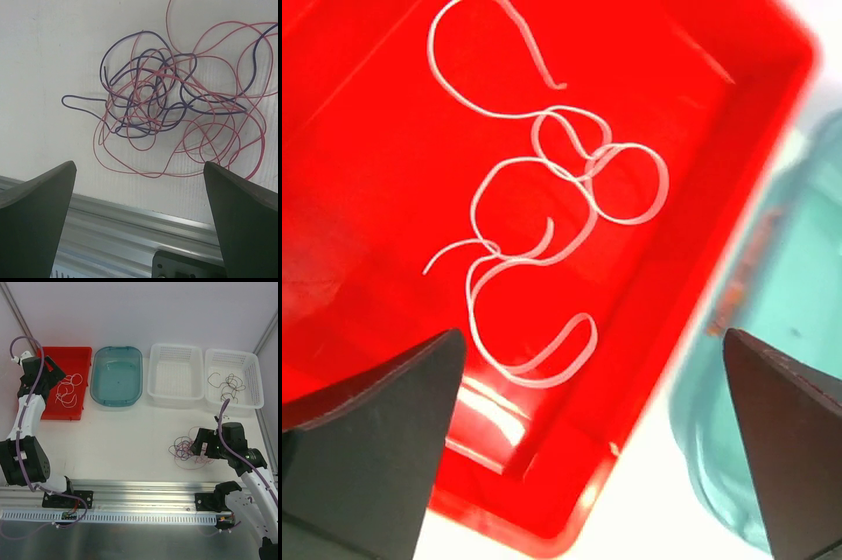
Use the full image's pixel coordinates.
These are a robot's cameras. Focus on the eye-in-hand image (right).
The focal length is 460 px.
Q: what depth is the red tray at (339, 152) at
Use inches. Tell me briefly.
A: The distance from the camera to the red tray at (339, 152) is 12.4 in.
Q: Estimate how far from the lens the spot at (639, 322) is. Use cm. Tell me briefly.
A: The spot at (639, 322) lies at roughly 33.3 cm from the camera.
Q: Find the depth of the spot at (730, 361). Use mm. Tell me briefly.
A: The range from the camera to the spot at (730, 361) is 140 mm.
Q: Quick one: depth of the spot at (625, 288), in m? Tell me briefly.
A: The estimated depth of the spot at (625, 288) from the camera is 0.368 m.
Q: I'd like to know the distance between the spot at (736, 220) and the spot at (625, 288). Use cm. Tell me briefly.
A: Straight-line distance, the spot at (736, 220) to the spot at (625, 288): 10.0 cm.
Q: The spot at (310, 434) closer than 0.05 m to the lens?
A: No
